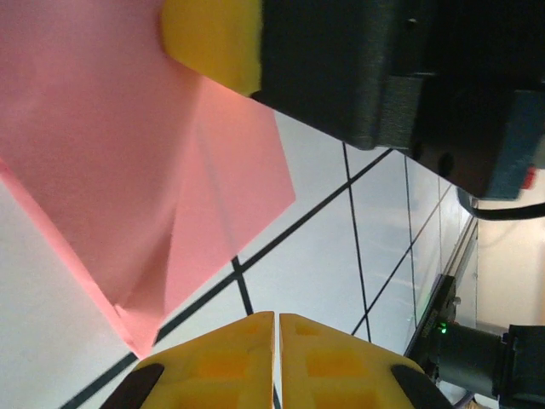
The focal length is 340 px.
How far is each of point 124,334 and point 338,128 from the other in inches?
3.39

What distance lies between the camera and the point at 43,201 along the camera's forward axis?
82 millimetres

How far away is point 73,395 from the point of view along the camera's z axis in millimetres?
91

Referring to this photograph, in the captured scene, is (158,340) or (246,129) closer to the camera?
(158,340)

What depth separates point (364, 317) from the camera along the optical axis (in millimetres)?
239

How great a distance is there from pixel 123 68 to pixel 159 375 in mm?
80

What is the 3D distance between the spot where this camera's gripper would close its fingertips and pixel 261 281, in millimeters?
55

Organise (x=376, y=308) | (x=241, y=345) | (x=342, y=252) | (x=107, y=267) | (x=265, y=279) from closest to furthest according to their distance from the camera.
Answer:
(x=241, y=345)
(x=107, y=267)
(x=265, y=279)
(x=342, y=252)
(x=376, y=308)

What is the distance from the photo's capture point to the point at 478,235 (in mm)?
611

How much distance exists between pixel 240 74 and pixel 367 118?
3.3 centimetres

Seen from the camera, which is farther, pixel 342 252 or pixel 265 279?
pixel 342 252

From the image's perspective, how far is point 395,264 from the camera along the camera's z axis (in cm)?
28.1

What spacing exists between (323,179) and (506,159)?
114 mm

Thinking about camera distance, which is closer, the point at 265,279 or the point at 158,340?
the point at 158,340

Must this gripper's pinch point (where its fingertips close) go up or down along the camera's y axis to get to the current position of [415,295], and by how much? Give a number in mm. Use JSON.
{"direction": "down", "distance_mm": 55}

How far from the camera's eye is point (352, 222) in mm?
213

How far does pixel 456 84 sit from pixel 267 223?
3.55 inches

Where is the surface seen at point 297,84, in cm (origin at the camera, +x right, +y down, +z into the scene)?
(0.7, -3.0, 8.2)

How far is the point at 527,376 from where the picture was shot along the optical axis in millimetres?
294

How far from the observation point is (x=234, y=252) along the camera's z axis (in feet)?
0.442

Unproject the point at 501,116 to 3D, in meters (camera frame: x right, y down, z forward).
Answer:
(0.047, -0.018, 0.068)

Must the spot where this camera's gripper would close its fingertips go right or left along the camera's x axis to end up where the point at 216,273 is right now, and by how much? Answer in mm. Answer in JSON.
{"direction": "left", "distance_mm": 22}

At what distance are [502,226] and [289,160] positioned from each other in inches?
22.83

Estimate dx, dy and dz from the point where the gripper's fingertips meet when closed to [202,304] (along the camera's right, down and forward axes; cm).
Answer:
(-2.7, 0.2, 3.0)

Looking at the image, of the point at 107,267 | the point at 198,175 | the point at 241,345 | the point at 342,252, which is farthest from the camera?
the point at 342,252

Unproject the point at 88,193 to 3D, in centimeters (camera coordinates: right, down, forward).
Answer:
(-4.9, -0.3, 9.0)

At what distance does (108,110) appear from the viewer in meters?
0.092
